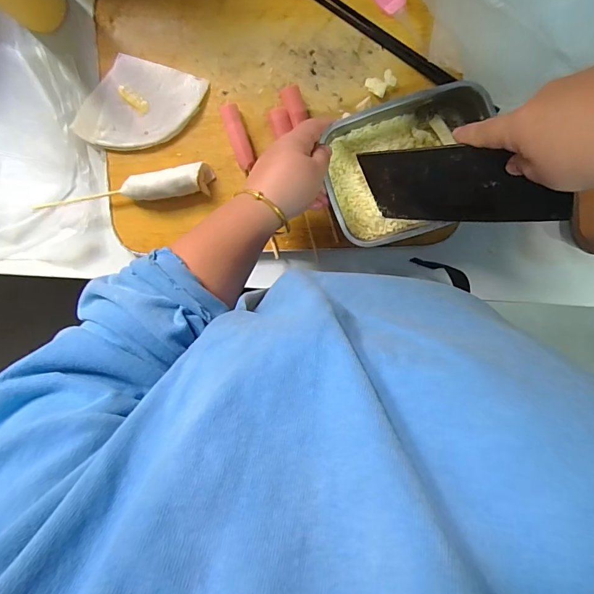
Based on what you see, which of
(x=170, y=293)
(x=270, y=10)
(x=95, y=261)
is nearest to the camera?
(x=170, y=293)

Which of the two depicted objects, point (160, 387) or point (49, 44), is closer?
point (160, 387)

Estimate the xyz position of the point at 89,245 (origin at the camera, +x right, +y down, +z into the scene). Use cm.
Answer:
(-23.8, -6.0, 47.0)

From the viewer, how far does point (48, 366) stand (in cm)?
24.4

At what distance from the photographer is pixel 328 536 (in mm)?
149

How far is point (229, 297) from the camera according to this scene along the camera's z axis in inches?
12.54

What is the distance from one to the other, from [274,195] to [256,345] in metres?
0.17

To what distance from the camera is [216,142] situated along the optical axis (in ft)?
1.42

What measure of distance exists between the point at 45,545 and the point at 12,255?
0.43m

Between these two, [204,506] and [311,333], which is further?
[311,333]

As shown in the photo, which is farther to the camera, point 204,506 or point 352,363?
point 352,363

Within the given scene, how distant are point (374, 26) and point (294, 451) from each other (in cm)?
44.5

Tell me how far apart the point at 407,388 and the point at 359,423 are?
0.05 metres

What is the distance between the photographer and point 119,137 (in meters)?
0.43

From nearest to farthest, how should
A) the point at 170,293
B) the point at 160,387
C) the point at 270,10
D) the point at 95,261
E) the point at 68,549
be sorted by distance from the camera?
the point at 68,549 → the point at 160,387 → the point at 170,293 → the point at 270,10 → the point at 95,261

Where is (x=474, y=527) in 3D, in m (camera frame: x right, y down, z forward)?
(0.069, 0.089, 0.152)

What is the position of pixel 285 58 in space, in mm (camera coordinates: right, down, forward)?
(-11, -260, 426)

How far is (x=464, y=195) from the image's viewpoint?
34.8 cm

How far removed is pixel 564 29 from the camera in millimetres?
364

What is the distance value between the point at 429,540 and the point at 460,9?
0.46 m

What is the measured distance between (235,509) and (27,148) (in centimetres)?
46.8

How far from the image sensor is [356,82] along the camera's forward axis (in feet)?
1.41

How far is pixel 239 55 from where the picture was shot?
427 mm
